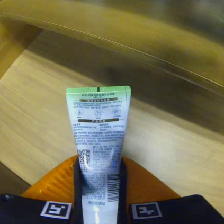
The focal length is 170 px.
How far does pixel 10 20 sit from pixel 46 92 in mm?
154

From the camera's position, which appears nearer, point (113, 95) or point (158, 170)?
point (113, 95)

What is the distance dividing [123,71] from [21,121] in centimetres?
18.1

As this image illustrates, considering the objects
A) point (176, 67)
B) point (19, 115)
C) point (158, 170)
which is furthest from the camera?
point (19, 115)

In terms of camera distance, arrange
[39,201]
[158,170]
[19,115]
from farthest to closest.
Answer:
[19,115]
[158,170]
[39,201]

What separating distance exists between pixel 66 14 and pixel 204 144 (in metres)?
0.264

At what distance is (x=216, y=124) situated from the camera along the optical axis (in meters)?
0.232

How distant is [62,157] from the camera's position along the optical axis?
222 mm

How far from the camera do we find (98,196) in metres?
0.121

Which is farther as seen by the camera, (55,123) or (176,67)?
(55,123)

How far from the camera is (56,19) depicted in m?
0.150

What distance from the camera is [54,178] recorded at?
0.340 feet

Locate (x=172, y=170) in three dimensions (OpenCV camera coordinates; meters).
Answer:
(0.083, 0.093, 0.216)

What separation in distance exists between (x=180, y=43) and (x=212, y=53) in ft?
0.105

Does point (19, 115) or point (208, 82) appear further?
point (19, 115)

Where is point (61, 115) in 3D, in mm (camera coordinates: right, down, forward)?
(-71, 6, 241)

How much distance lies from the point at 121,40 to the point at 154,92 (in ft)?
0.433

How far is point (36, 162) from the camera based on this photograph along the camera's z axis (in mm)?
219

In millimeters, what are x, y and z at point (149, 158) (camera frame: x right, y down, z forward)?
(50, 72, 221)

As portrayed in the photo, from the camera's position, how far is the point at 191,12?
5.92 inches

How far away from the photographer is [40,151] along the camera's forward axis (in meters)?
0.224

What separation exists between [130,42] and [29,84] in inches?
7.61

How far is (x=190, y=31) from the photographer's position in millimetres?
139
